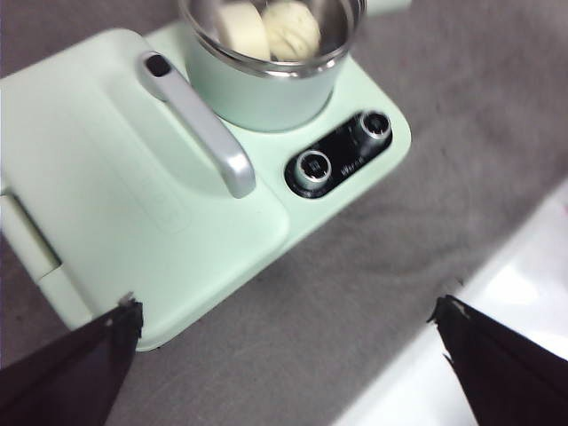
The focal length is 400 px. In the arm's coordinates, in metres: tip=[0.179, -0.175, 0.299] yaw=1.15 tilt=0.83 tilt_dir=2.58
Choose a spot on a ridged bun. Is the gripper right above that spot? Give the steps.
Ridged bun: at (292, 27)
Where the gripper would land: (249, 379)
Offset right in the picture: about 0.021 m
Offset up in the picture: about 0.284 m
Picture right, in the arm's axes = (cos(yaw), sin(yaw)) = (cos(1.15), sin(1.15)) = (0.408, 0.913)
Picture up, in the arm's axes = (-sin(yaw), cos(yaw)) = (-0.913, 0.408)
Move = offset right * picture right + offset up * picture up = 0.021 * (0.408, 0.913) + 0.284 * (-0.913, 0.408) = (-0.251, 0.135) m
Goal = tip + move = (0.179, -0.175) + (-0.251, 0.135) = (-0.072, -0.040) m
Distance to move = sqrt((-0.251)^2 + 0.135^2) = 0.285 m
Lined up (within 0.02 m)? 0.285 >= 0.02, so no
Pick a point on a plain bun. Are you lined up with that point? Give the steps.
Plain bun: at (240, 26)
Where the gripper would land: (249, 379)
Offset right in the picture: about -0.025 m
Offset up in the picture: about 0.271 m
Picture right, in the arm's axes = (cos(yaw), sin(yaw)) = (cos(1.15), sin(1.15)) = (0.408, 0.913)
Picture up, in the arm's axes = (-sin(yaw), cos(yaw)) = (-0.913, 0.408)
Move = offset right * picture right + offset up * picture up = -0.025 * (0.408, 0.913) + 0.271 * (-0.913, 0.408) = (-0.258, 0.088) m
Goal = tip + move = (0.179, -0.175) + (-0.258, 0.088) = (-0.079, -0.087) m
Distance to move = sqrt((-0.258)^2 + 0.088^2) = 0.273 m
Lined up (within 0.02 m)? 0.273 >= 0.02, so no
